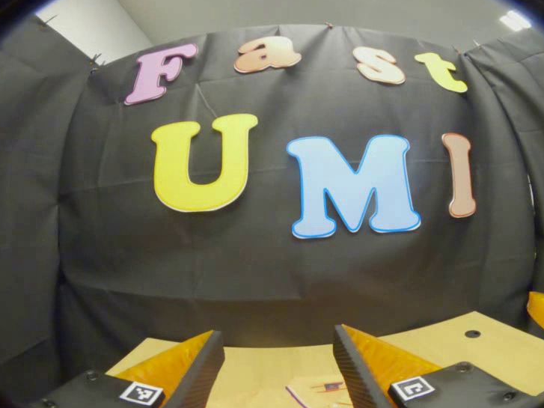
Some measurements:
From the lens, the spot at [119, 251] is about 26.0 inches away.
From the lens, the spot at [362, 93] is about 28.1 inches away.
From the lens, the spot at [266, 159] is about 27.0 inches away.
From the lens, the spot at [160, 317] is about 24.5 inches away.
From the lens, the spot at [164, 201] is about 26.8 inches away.
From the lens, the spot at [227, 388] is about 15.4 inches away.
